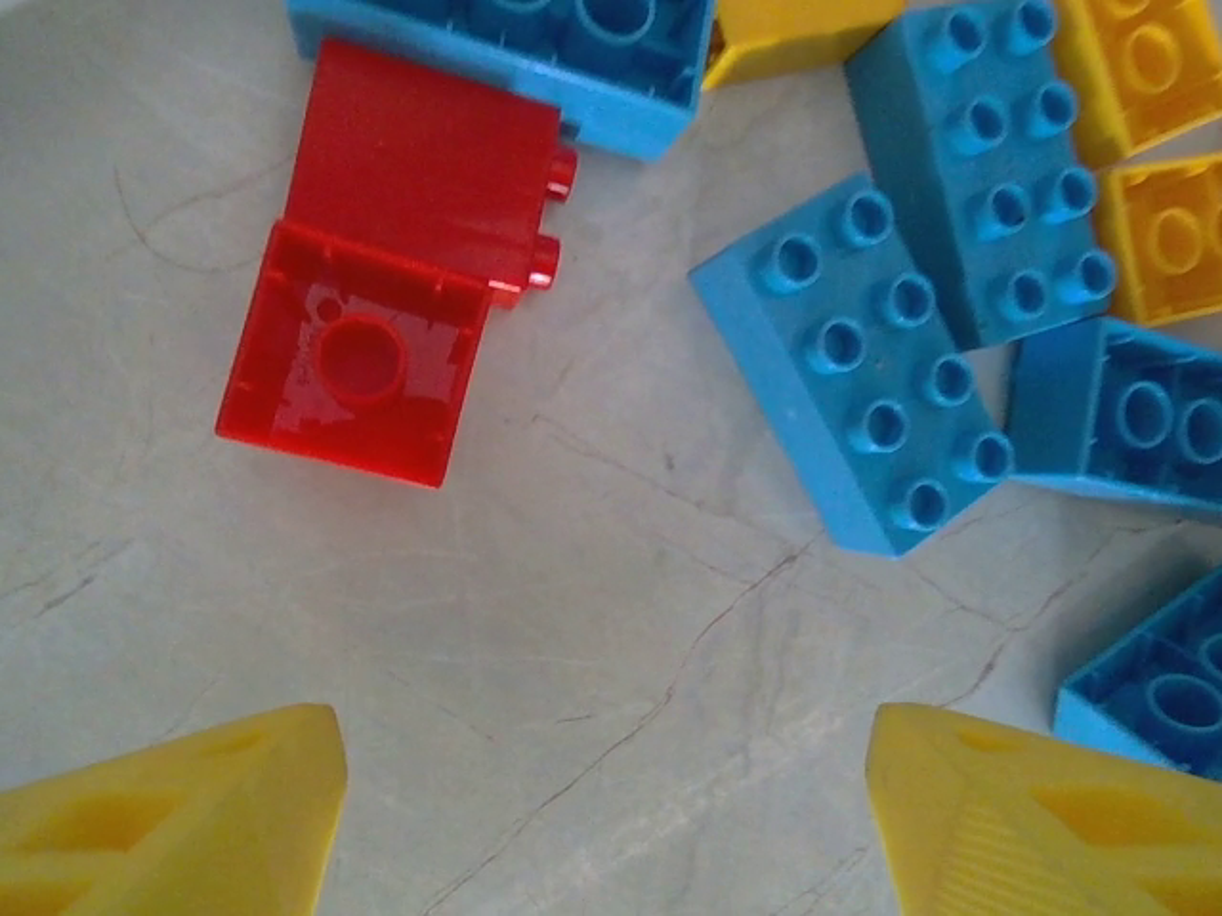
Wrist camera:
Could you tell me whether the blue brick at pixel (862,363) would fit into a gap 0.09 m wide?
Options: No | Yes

Yes

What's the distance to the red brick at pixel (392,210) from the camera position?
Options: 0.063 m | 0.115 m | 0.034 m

0.115 m

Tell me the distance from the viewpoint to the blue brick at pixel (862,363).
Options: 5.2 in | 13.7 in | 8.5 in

5.2 in

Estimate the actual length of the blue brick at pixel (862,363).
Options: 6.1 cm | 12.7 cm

6.1 cm

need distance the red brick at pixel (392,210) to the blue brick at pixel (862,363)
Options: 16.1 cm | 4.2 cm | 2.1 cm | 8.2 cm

8.2 cm

